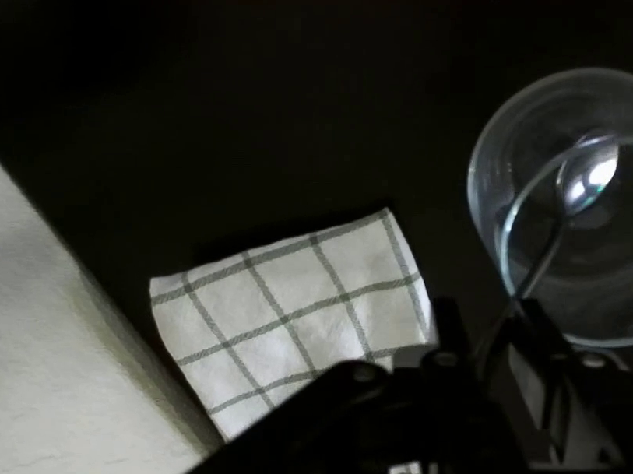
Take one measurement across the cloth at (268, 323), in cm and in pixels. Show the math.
True span ≈ 14.2 cm
Opposite edges: (178, 365), (413, 258)
Span in pixels = √((413 - 178)² + (365 - 258)²) = 258 px
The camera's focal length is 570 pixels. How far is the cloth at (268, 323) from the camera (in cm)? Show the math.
Distance = focal length × true span / span in pixels = 570 × 14.2 / 258 = 31.4 cm
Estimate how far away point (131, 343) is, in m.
0.348
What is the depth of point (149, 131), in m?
0.293
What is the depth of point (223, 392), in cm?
32.8
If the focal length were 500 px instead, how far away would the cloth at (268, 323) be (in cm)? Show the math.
Distance = focal length × true span / span in pixels = 500 × 14.2 / 258 = 27.5 cm
